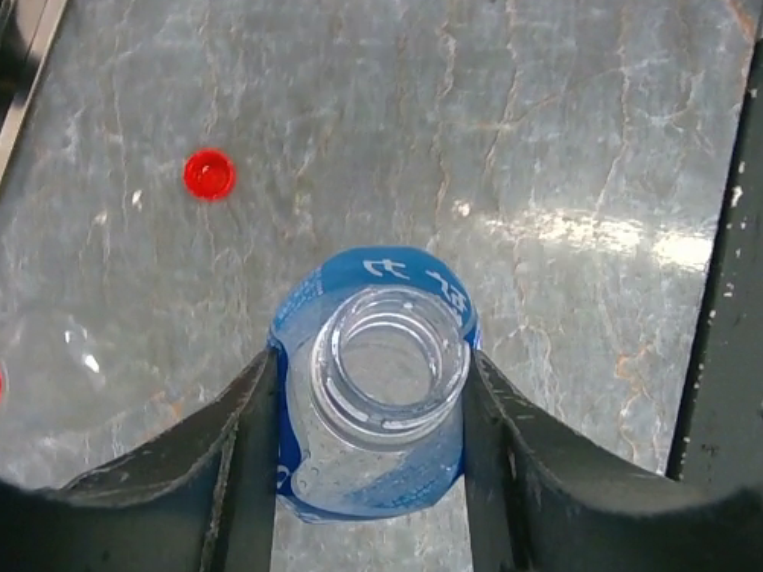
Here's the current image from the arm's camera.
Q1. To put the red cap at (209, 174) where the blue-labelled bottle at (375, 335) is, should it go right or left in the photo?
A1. right

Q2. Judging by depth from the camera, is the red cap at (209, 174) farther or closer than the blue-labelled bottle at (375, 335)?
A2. farther

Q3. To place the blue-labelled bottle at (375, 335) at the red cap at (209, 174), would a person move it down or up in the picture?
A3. up

